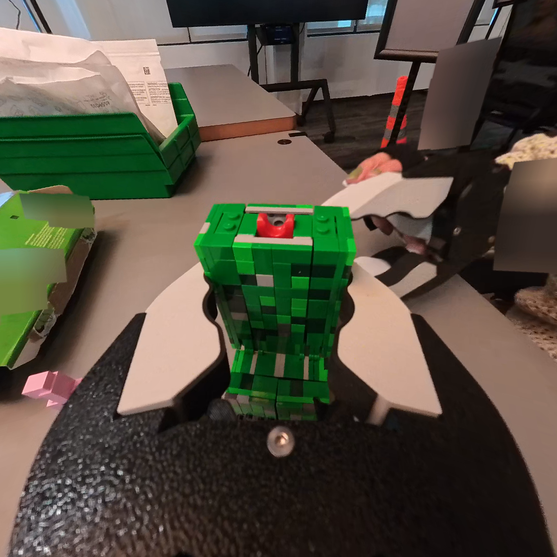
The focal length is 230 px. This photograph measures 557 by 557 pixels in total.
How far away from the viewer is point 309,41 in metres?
3.08

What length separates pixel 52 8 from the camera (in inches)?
94.76

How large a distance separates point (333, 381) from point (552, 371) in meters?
0.25

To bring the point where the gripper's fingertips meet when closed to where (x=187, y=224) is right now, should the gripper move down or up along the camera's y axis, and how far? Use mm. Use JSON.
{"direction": "up", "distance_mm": 72}

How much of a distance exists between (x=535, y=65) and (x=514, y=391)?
219.8 centimetres

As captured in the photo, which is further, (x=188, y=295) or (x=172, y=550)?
(x=188, y=295)

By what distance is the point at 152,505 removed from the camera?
41mm

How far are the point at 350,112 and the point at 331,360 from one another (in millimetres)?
4146

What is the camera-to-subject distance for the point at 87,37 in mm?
2601

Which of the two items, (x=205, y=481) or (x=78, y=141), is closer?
(x=205, y=481)

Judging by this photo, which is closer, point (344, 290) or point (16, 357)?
point (344, 290)

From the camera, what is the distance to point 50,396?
17.0 centimetres

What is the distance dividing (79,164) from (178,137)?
15.6 cm

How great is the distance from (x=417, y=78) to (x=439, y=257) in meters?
5.08

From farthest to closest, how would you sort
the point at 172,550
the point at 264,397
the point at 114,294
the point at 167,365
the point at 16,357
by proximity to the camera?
the point at 114,294 → the point at 16,357 → the point at 264,397 → the point at 167,365 → the point at 172,550

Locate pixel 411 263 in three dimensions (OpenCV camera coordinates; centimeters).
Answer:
(11.1, -1.2, 19.5)

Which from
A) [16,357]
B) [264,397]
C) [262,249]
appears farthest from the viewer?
[16,357]

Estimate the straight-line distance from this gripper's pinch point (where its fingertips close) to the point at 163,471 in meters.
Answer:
0.11

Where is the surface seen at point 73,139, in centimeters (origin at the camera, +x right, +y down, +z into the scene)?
(-28.5, -19.4, 32.6)

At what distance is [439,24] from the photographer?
0.64 meters

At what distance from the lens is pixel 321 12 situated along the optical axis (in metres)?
1.98

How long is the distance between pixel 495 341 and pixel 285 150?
1.706 feet

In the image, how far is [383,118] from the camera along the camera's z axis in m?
3.12

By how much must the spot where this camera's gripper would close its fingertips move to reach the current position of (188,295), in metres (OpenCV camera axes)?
(-0.038, 0.016, -0.047)

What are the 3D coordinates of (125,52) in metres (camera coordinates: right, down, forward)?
(-0.267, -0.393, 0.407)

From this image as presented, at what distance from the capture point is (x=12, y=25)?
2408 millimetres

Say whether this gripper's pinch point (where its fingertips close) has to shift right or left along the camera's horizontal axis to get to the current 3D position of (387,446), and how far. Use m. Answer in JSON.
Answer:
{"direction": "right", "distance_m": 0.022}
